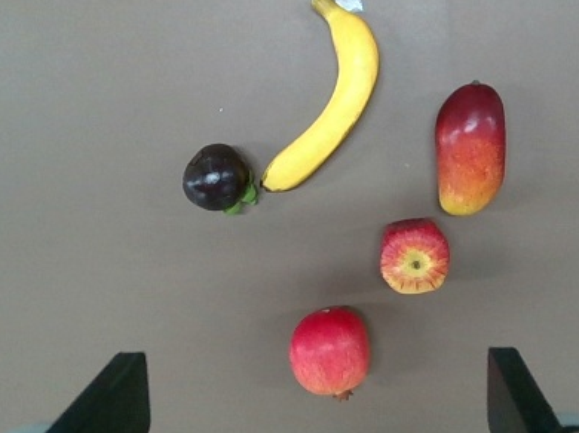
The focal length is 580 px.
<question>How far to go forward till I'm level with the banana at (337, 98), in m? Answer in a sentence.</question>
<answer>Measured along the approach axis, the fingertips are short of the banana at (337, 98) by 0.37 m.</answer>
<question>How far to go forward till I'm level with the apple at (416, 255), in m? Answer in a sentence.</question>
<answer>Measured along the approach axis, the fingertips are short of the apple at (416, 255) by 0.34 m.</answer>
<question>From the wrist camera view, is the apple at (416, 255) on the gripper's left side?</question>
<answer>No</answer>
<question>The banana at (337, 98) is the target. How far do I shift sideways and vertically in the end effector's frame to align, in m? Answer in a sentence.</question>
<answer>The in-plane displacement from the gripper axis to the banana at (337, 98) amounts to 0.01 m left and 0.07 m up.</answer>
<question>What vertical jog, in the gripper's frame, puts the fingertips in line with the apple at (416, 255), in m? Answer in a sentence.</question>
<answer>The up/down move of the end effector in its own frame that lines it up with the apple at (416, 255) is 0.07 m down.</answer>
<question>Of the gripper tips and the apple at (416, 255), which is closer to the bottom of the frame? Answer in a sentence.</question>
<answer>The gripper tips are closer to the bottom edge than the apple at (416, 255).</answer>
